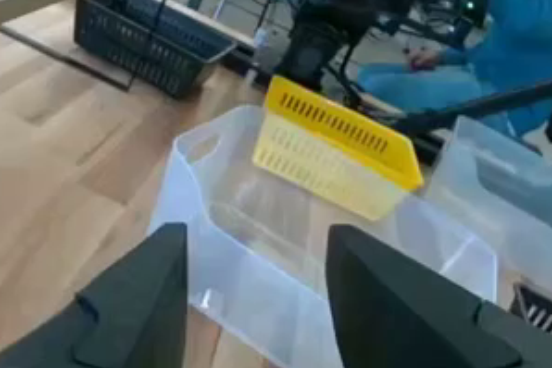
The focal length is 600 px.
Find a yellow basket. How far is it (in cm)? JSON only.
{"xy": [306, 145], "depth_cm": 52.6}
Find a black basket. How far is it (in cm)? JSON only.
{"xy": [175, 54], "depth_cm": 59.3}
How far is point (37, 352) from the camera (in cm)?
6.1
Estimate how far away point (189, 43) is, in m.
0.735
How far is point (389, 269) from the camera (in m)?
0.085
